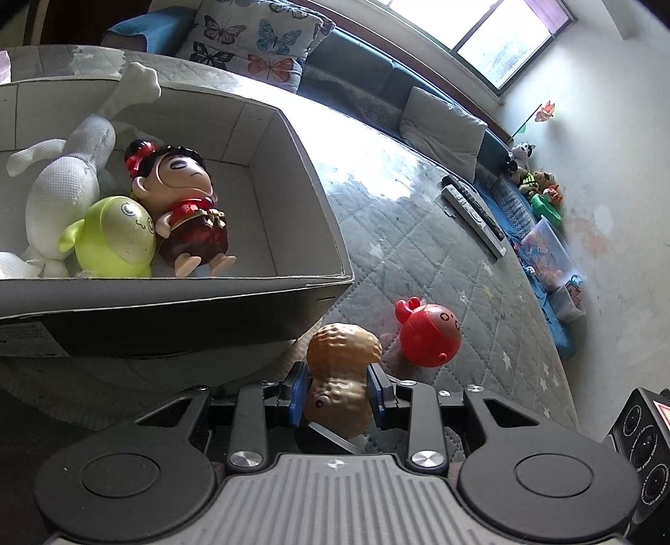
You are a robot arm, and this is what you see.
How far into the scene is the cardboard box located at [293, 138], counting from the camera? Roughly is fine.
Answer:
About 22 centimeters
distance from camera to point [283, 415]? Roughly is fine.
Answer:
About 10 centimeters
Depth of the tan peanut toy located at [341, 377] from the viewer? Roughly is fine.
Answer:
About 15 centimeters
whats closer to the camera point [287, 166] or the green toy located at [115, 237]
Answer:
The green toy located at [115, 237]
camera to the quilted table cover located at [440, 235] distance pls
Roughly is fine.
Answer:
About 40 centimeters
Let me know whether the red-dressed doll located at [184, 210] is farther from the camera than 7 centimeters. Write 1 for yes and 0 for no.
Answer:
1
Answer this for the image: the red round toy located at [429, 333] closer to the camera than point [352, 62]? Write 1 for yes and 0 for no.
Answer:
1
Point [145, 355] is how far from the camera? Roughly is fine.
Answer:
About 14 centimeters
